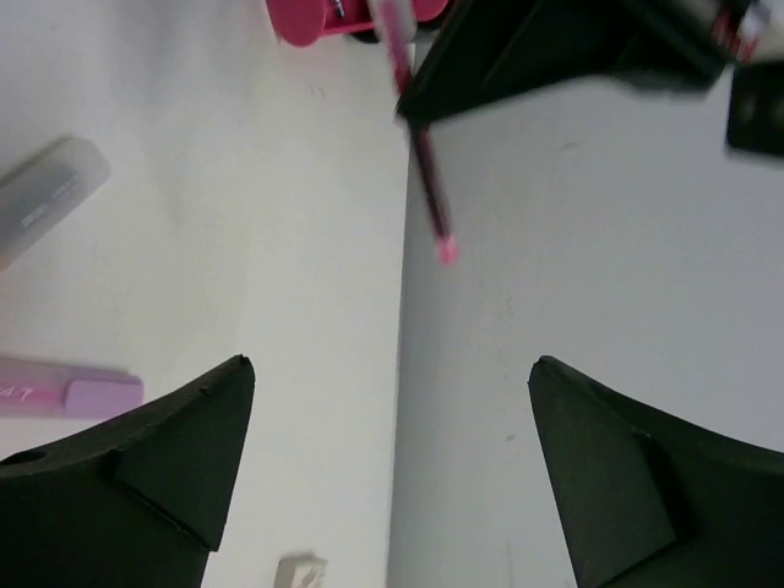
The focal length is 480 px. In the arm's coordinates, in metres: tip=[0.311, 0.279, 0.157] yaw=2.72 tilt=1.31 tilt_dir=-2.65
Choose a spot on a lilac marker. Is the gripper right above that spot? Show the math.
Lilac marker: pixel (33, 388)
Where the gripper would land: (37, 351)
Error right in the picture: about -0.009 m
Error up in the picture: about -0.015 m
Picture right, in the arm's axes = (cos(yaw), sin(yaw)) = (cos(2.72), sin(2.72)) = (-0.912, 0.409)
Picture up, in the arm's axes = (-sin(yaw), cos(yaw)) = (-0.409, -0.912)
Move = error right * picture right + error up * picture up = -0.009 * (-0.912, 0.409) + (-0.015) * (-0.409, -0.912) = (0.014, 0.010) m
New position = tip + move = (0.311, 0.279) + (0.014, 0.010) = (0.325, 0.289) m
Length of the move = sqrt(0.014^2 + 0.010^2) = 0.017 m
Lined up (within 0.02 m)? 0.017 < 0.02, so yes
